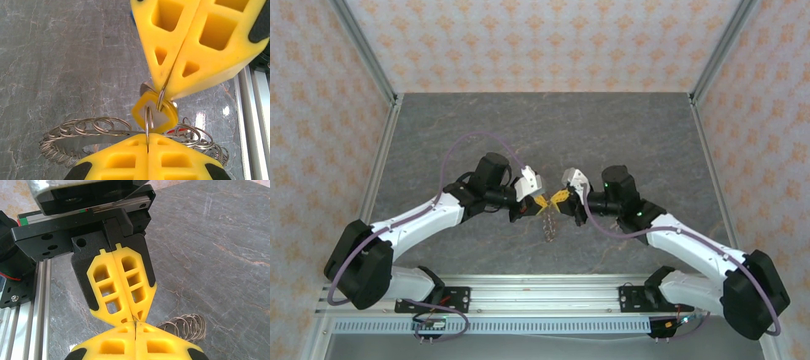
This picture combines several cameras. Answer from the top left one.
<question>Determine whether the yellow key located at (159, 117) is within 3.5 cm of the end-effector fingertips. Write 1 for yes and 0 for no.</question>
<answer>1</answer>
